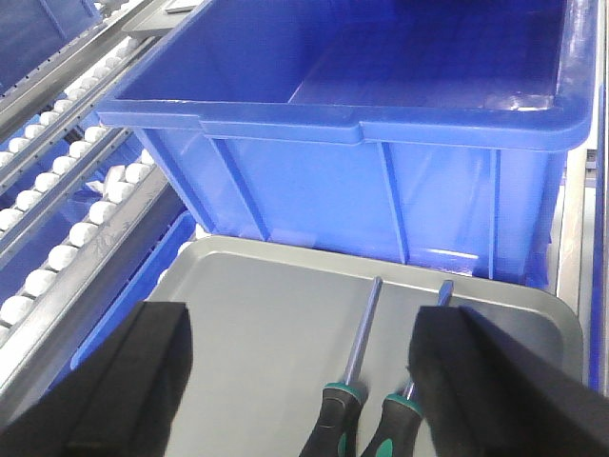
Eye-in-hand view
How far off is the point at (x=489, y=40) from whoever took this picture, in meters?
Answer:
0.601 meters
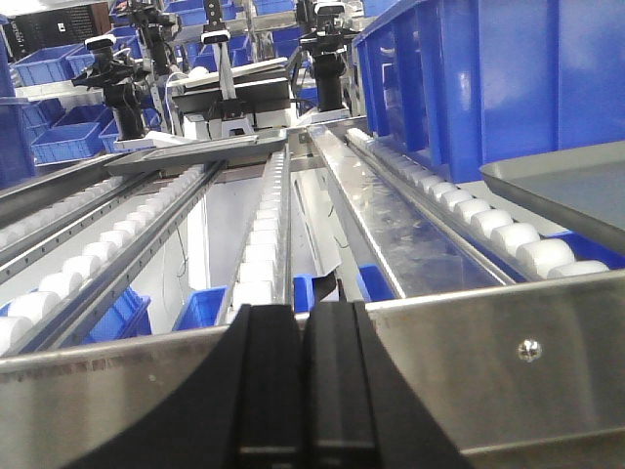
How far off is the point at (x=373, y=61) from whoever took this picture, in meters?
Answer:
0.760 meters
